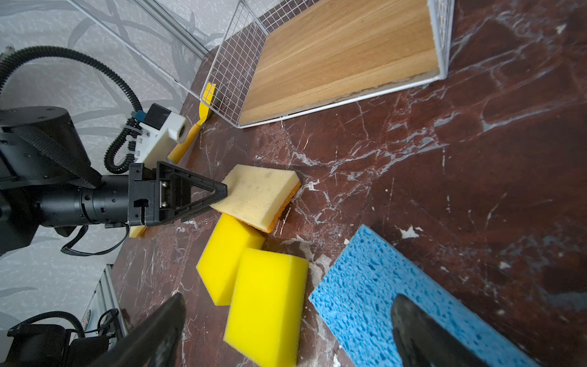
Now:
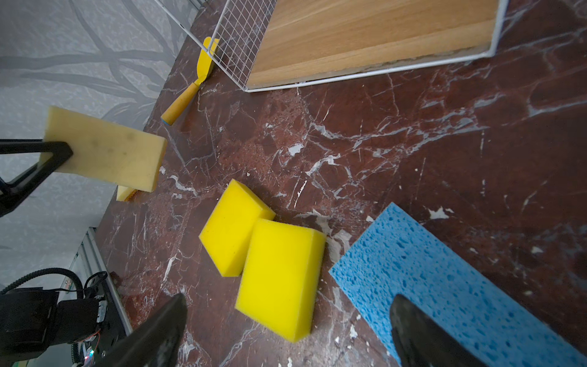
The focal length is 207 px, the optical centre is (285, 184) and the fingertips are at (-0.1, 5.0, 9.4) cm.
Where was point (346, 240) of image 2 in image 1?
[327, 265]
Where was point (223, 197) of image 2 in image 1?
[216, 228]
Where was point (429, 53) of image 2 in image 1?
[388, 81]
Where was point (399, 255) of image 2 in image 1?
[371, 278]
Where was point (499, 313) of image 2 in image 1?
[467, 335]
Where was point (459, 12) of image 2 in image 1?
[411, 43]
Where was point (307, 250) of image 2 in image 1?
[286, 276]
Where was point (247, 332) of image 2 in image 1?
[239, 365]
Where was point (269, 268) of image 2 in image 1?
[253, 296]
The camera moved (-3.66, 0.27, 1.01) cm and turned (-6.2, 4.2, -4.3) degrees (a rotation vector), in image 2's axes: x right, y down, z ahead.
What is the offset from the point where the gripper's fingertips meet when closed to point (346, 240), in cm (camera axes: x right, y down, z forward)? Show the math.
Match in image 1: (327, 265)
Lens distortion: small
Corrected for the turn = (327, 265) rotated by (6.2, -4.2, 4.3) degrees = (305, 242)
Disparity in x = 305 − 346 = -41 px
Pixels from centre = 305 − 285 = 20 px
Depth = (focal length × move right − pixels from centre × move ahead) ÷ disparity = (207 × (-3.66) − 20 × 1.01) ÷ (-41) = (-757.62 − 20.2) ÷ (-41) = -777.82 ÷ (-41) = 19.0 cm
Right of the camera ≈ 5.6 cm
Down from the camera ≈ 4.8 cm
Offset = (right, down, depth) − fingertips = (5.6, 4.8, 19.0) − (-0.1, 5.0, 9.4) = (5.7, -0.2, 9.6) cm
Between the fingers? no
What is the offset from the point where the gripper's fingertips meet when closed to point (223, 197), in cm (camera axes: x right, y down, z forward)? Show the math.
Match in image 1: (216, 228)
Lens distortion: small
Corrected for the turn = (216, 228) rotated by (6.2, -4.2, 4.3) degrees = (198, 200)
Disparity in x = 198 − 223 = -25 px
Pixels from centre = 198 − 285 = -87 px
Depth = (focal length × move right − pixels from centre × move ahead) ÷ disparity = (207 × (-3.66) − (-87) × 1.01) ÷ (-25) = (-757.62 − (-87.87)) ÷ (-25) = -669.75 ÷ (-25) = 26.8 cm
Right of the camera = (x − centre x) × depth ÷ focal length = (223 − 285) × 26.8 ÷ 207 = -8.0 cm
Down from the camera = (y − centre y) × depth ÷ focal length = (197 − 184) × 26.8 ÷ 207 = 1.7 cm
Offset = (right, down, depth) − fingertips = (-8.0, 1.7, 26.8) − (-0.1, 5.0, 9.4) = (-7.9, -3.3, 17.4) cm
Between the fingers? no
